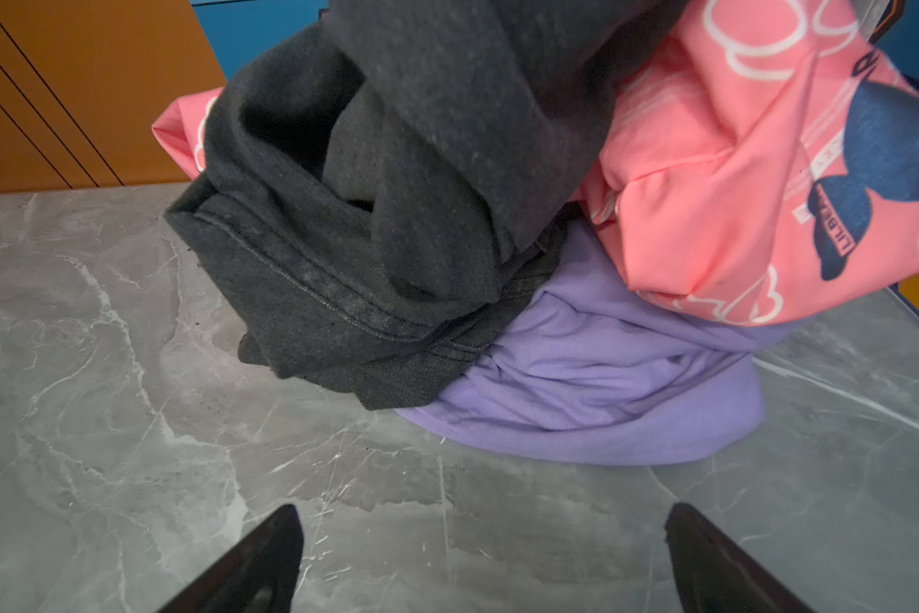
> In which direction and by how much should the end effector translate sideways to align with the lilac cloth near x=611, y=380 (cm)? Roughly is fine. Return JSON. Positive means right.
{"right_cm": 7}
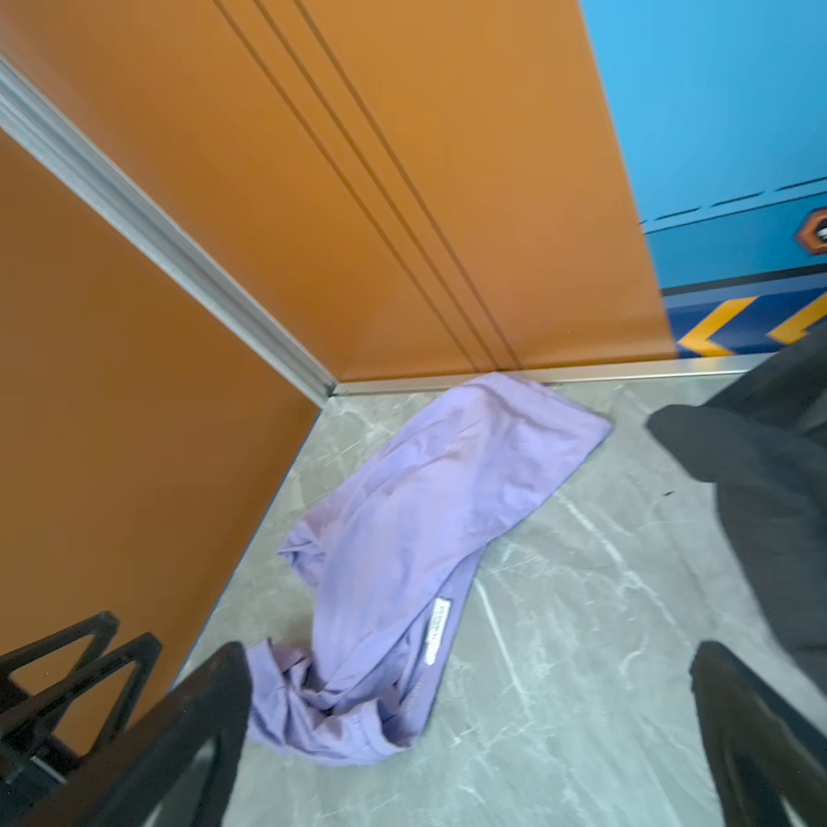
> In which direction and by how much should the end effector translate sideways to align with the lilac cloth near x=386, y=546 (cm)? Roughly is fine. Return JSON. Use signs: + is right.
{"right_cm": -9}
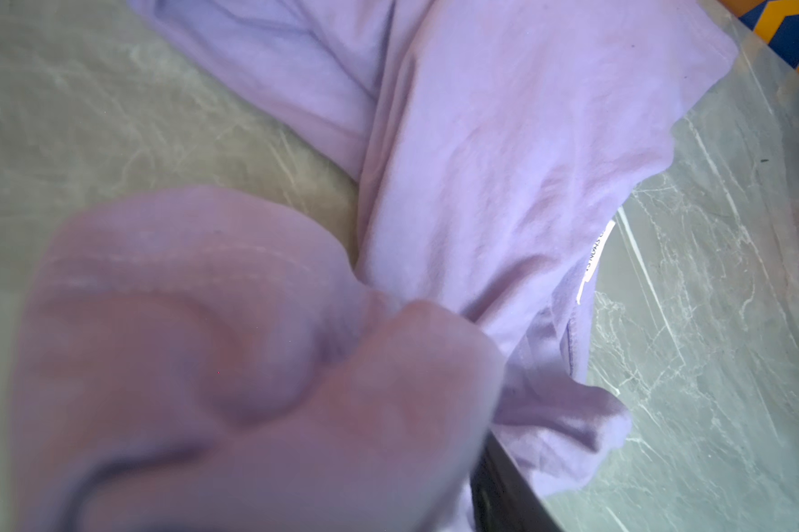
> In which direction and by how much should the end effector translate sideways to align with the lilac cloth near x=495, y=114 (cm)? Roughly is fine. Return JSON. Use signs: + is right.
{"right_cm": 5}
